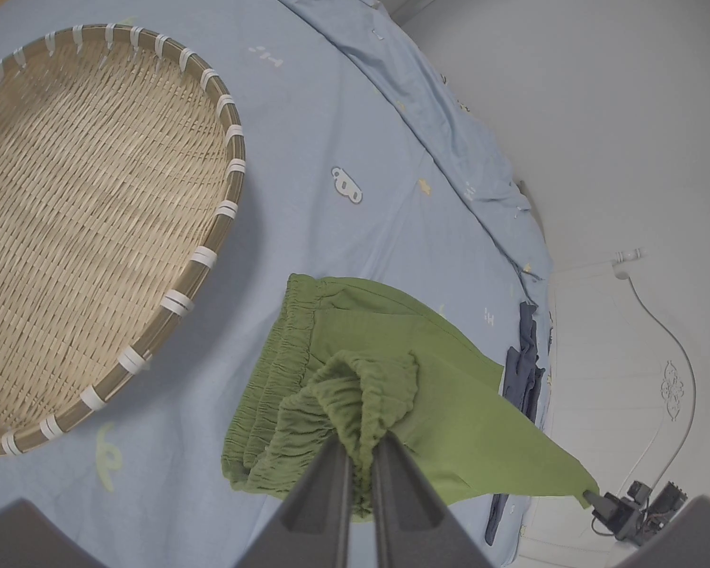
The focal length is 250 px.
Measured from the camera, the point at 279,220 sits behind the point at 162,313 by 5.3 in.
Measured from the camera, the point at 441,263 sits behind the point at 251,101 by 6.7 in.
From where the picture was taken, the point at 334,107 is about 12.5 in away.
From where the picture was taken, the point at 554,314 is about 40.1 in away.
Measured from the camera, the point at 468,284 is 17.9 in away.
